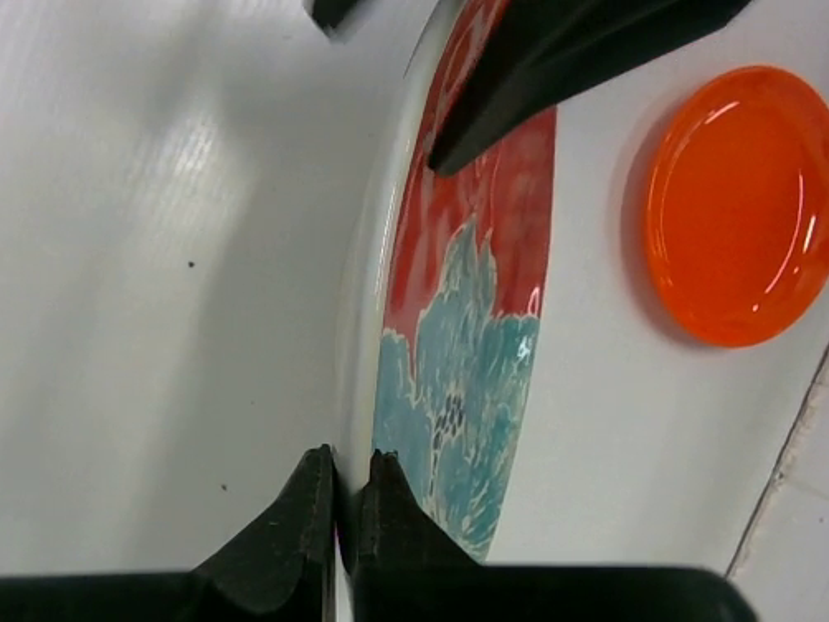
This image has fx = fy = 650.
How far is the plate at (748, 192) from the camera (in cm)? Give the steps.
True size ≈ 15.1 cm
Edge pixels: (727, 344), (766, 68)
Size in the image = √((766 - 727)² + (344 - 68)²) = 279 px
Depth = focal length × true size / size in the image = 650 × 15.1 / 279 = 35.2 cm
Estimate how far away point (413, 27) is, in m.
0.29
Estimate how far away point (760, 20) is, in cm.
35.3
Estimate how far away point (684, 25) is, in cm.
15.1
